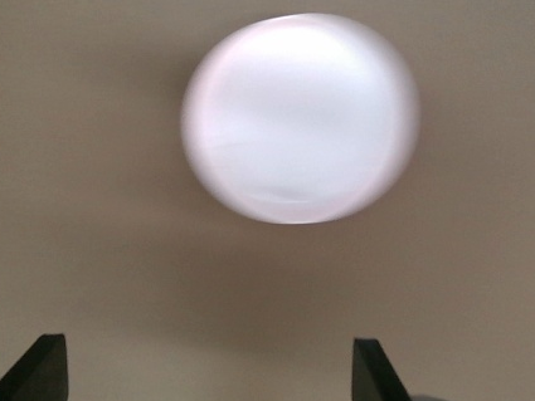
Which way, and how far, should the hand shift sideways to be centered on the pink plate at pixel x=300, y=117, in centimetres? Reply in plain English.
The lateral shift required before the jaws line up with the pink plate at pixel x=300, y=117 is 6.2cm right.
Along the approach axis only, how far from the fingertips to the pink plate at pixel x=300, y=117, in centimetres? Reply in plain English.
The gripper's remaining advance to be level with the pink plate at pixel x=300, y=117 is 28.1cm.
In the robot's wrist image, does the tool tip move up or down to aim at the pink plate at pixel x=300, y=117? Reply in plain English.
In the gripper's camera frame, the direction toward the pink plate at pixel x=300, y=117 is up.
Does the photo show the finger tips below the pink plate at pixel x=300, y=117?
Yes.
